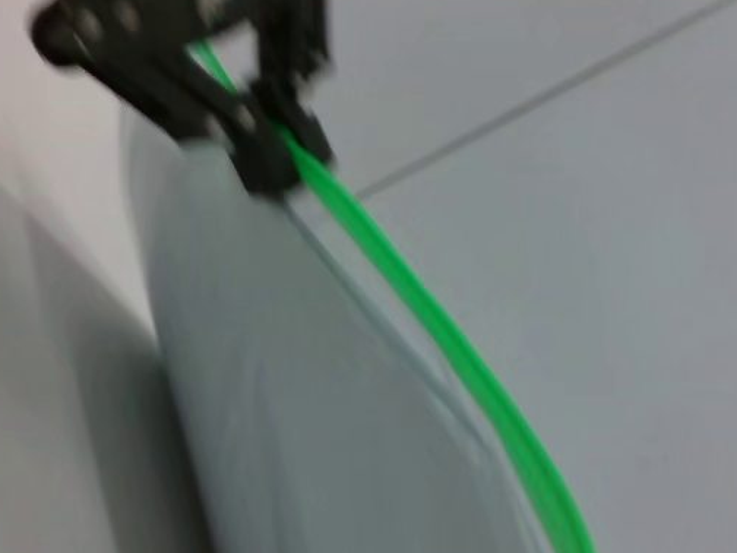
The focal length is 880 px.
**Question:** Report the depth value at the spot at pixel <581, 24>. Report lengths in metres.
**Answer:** 0.569 m

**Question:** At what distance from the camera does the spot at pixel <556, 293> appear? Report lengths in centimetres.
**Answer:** 50.2 cm

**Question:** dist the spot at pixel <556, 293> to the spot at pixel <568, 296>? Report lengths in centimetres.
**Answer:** 0.7 cm

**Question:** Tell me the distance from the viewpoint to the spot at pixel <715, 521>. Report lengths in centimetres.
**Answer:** 43.3 cm

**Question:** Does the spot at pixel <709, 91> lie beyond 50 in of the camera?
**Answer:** no

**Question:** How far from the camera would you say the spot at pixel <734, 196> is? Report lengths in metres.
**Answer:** 0.495 m

